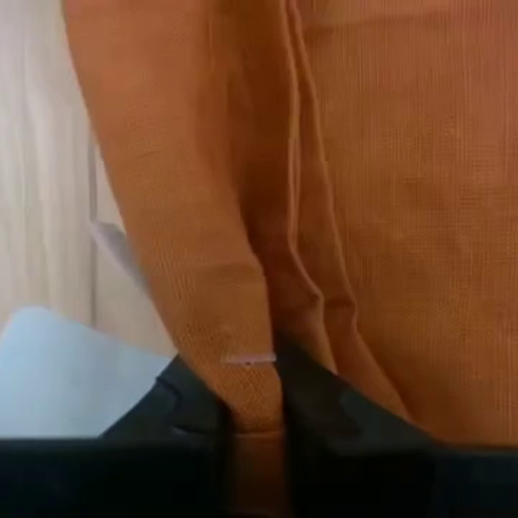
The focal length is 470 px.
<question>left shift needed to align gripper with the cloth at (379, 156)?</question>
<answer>nope</answer>
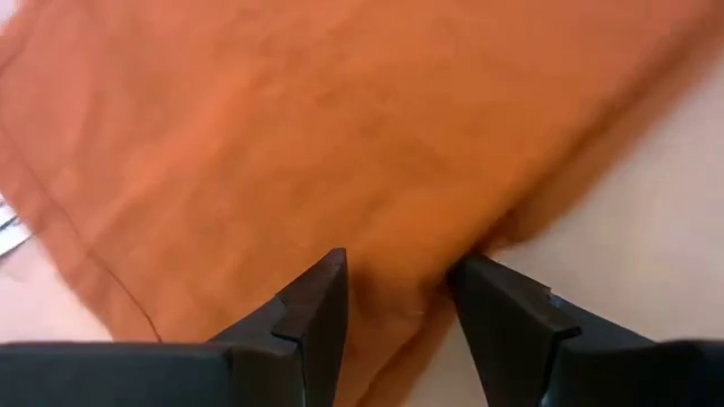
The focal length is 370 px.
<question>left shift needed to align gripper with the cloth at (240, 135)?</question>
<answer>yep</answer>
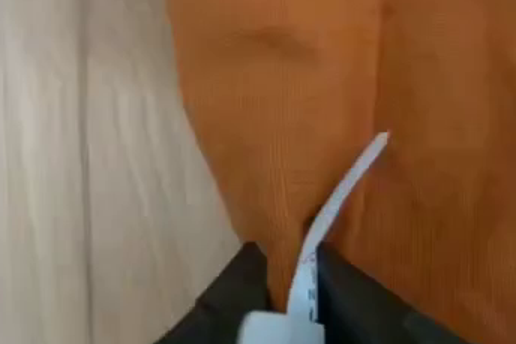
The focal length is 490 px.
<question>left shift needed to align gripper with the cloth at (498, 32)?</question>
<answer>nope</answer>
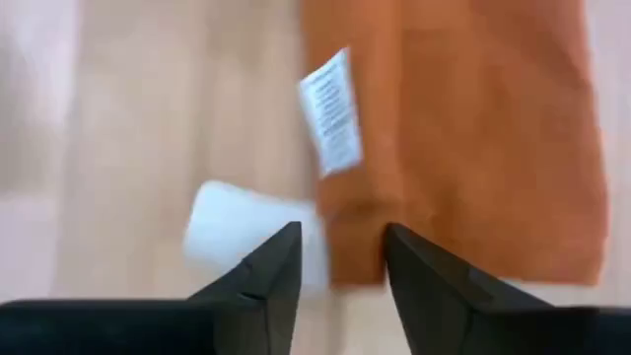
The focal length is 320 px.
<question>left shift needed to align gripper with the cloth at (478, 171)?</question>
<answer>nope</answer>
